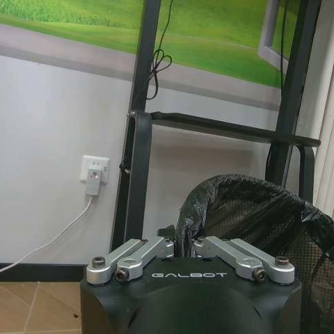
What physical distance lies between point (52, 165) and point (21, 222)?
0.689 feet

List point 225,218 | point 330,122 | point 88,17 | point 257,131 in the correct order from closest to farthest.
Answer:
point 225,218
point 257,131
point 88,17
point 330,122

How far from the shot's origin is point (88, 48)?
0.84 meters

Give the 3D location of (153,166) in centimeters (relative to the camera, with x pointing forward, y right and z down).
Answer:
(94.5, -4.7, -0.1)

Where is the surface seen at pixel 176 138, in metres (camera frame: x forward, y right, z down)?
(0.955, 0.035, -0.098)

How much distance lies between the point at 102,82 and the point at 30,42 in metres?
0.23

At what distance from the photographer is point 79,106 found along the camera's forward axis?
85.7 cm

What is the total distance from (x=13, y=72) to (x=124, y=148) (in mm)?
395

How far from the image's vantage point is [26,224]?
2.833 feet

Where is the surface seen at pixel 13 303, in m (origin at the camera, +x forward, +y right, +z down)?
(0.772, -0.442, 0.392)

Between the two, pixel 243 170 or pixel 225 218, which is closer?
pixel 225 218

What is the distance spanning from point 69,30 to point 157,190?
0.57 m

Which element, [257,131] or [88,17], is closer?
[257,131]

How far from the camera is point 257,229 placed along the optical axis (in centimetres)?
27.5

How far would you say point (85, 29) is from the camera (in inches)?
32.67

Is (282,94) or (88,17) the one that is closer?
(88,17)

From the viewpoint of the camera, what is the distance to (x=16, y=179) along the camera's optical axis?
83.8 centimetres

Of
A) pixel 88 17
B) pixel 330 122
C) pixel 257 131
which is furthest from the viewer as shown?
pixel 330 122

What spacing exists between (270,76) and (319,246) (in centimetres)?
89.1

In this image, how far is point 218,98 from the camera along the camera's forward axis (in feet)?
3.21

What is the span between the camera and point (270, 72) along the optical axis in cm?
101.7

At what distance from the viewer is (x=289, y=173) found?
1.01m

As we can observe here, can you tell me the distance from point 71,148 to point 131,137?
22.9 cm
